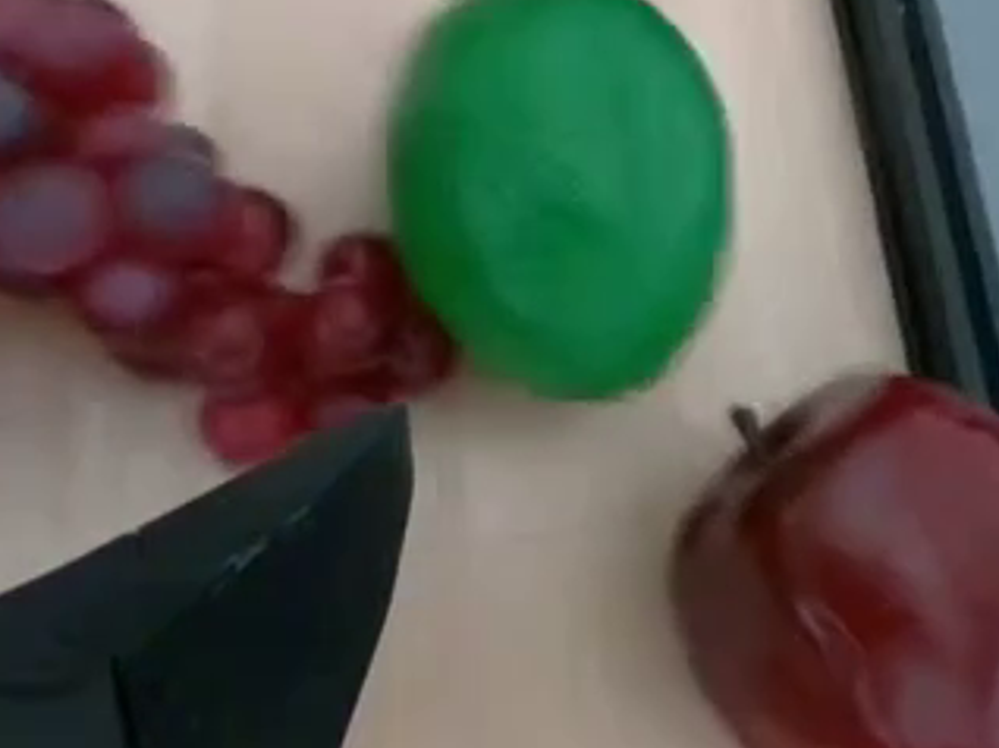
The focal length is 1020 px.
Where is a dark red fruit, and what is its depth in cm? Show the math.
Position in the image: (42, 218)
Endpoints: (43, 165), (43, 284)
Size in pixels = 284 - 165 = 119 px
True size: about 1.9 cm
Distance = focal length * true size / size in pixels = 1020 * 1.9 / 119 = 16.3 cm
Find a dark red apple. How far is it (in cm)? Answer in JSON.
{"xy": [893, 608], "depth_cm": 16.4}
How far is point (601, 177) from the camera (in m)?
0.176
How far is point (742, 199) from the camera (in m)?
0.255
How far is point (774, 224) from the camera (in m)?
0.256
